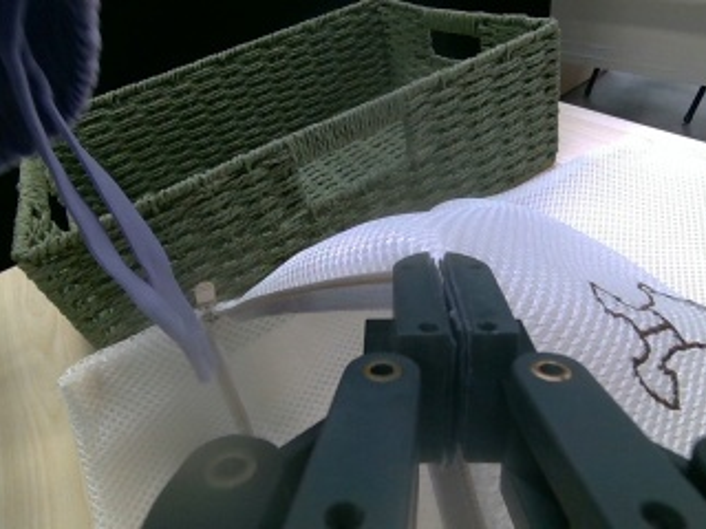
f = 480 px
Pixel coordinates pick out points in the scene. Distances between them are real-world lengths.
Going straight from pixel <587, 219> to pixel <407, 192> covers 13.1 centimeters.
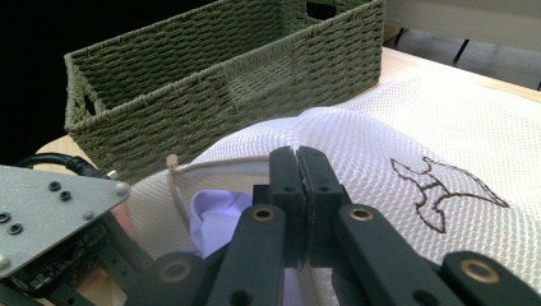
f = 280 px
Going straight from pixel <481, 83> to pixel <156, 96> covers 38.8 centimeters.
